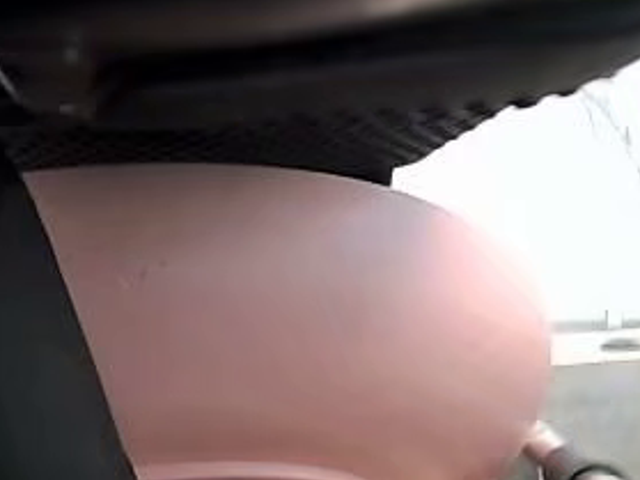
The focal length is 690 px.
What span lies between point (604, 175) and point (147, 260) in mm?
362

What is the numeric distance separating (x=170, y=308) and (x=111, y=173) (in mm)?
16

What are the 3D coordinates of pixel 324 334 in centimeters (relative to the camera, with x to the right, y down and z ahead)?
(0.0, 1.1, 8.2)

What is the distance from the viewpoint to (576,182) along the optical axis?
39.9 centimetres

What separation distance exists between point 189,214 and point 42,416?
29 mm

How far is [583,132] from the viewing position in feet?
1.315

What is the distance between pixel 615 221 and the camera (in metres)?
0.396

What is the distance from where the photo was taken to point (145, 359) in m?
0.075

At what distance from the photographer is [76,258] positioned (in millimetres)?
72

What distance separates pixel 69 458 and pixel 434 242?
4.9cm

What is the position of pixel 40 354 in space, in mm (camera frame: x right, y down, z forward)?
(-24, 10, 56)

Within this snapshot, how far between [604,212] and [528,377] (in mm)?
321

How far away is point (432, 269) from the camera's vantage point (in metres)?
0.086

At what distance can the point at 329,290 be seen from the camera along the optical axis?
0.082 meters

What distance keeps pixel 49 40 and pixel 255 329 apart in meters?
0.039

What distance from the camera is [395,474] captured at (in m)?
0.089

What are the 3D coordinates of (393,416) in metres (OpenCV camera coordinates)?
(0.009, 0.022, 0.087)

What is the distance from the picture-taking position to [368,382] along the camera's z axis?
8.5 cm
